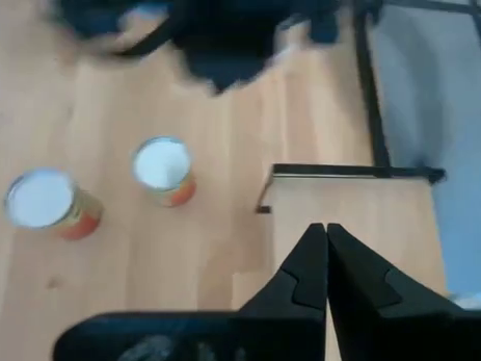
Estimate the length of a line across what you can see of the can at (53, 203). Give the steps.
True size ≈ 6.7 cm
Opposite edges: (46, 230), (63, 172)
Apparent size = √((63 - 46)² + (230 - 172)²) = 60 px
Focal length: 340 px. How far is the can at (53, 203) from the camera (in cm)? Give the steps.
Distance = focal length × true size / apparent size = 340 × 6.7 / 60 = 38.0 cm
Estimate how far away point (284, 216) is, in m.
0.368
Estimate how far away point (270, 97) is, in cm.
58.0
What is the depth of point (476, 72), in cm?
182.6
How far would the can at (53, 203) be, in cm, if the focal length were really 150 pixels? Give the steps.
Distance = focal length × true size / apparent size = 150 × 6.7 / 60 = 16.8 cm
